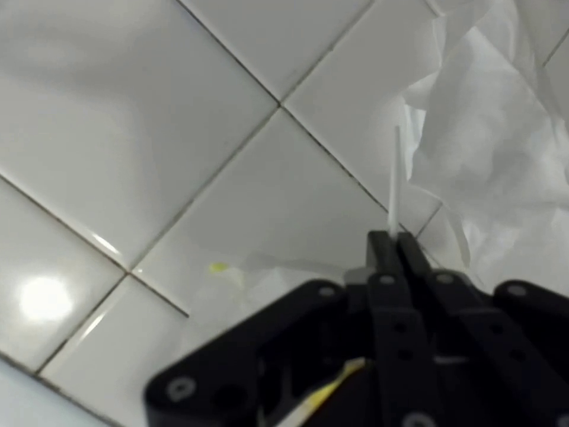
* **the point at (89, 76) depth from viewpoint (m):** 0.199
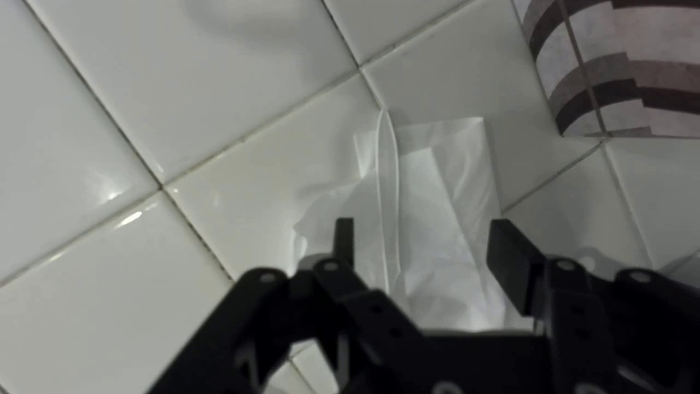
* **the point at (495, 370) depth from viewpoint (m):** 0.085
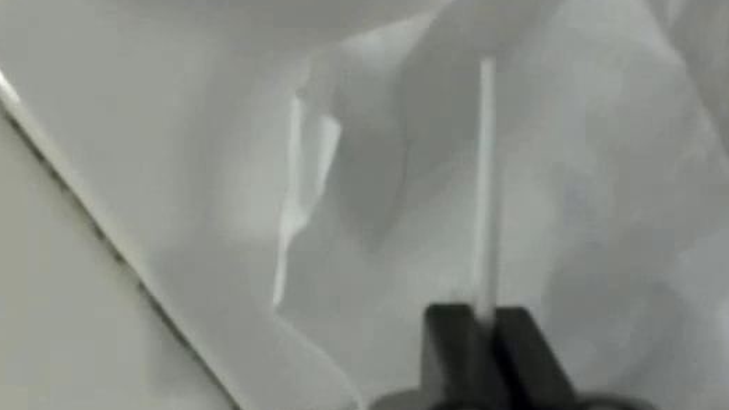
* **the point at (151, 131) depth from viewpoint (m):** 0.199
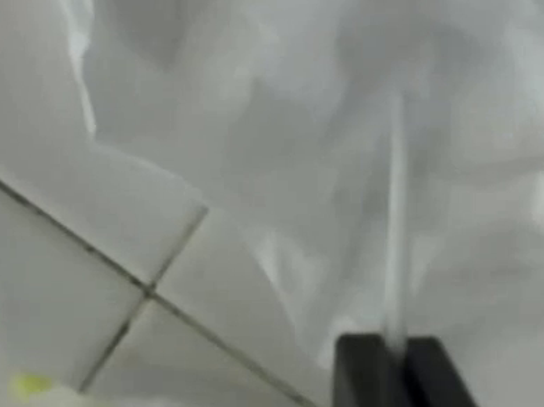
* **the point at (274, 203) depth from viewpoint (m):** 0.220
